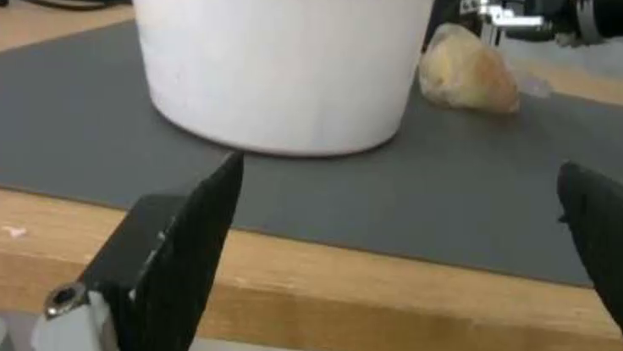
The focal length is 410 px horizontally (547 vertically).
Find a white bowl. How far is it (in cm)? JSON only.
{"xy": [279, 49], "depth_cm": 23.3}
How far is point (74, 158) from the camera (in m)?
0.23
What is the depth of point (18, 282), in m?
0.18
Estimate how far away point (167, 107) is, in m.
0.26
